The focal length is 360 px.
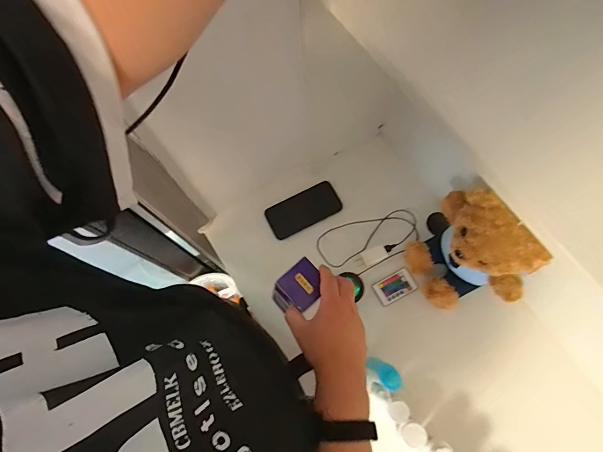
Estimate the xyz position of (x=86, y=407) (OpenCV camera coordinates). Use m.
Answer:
(-0.121, 0.102, 0.205)

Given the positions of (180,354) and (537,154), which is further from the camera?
(537,154)

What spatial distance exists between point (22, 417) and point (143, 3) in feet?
0.800

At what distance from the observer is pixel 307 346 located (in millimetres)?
467

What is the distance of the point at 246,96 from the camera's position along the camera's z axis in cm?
58.2

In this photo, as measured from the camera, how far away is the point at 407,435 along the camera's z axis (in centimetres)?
62.9

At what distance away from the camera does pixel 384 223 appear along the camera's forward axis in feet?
2.575

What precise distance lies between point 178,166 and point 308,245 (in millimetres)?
305

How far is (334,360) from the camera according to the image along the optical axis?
17.49 inches

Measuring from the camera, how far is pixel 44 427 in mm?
184

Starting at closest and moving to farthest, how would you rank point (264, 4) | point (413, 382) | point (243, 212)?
1. point (264, 4)
2. point (413, 382)
3. point (243, 212)

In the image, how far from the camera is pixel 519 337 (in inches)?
27.25

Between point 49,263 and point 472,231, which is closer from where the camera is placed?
point 49,263

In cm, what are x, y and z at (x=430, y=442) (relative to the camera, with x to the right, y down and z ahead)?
(22.1, 36.9, 62.1)

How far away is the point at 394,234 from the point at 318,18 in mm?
452

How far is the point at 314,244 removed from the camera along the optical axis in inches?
30.62

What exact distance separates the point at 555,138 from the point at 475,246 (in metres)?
0.203

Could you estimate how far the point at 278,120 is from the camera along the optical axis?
2.199 feet

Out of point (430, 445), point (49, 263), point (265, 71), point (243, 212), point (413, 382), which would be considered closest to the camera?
point (49, 263)

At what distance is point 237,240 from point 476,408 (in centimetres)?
58.2

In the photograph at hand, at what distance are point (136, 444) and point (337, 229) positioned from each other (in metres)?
0.602

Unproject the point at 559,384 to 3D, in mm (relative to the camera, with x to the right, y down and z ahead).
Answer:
(489, 301, 690)

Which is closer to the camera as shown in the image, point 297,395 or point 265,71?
point 297,395
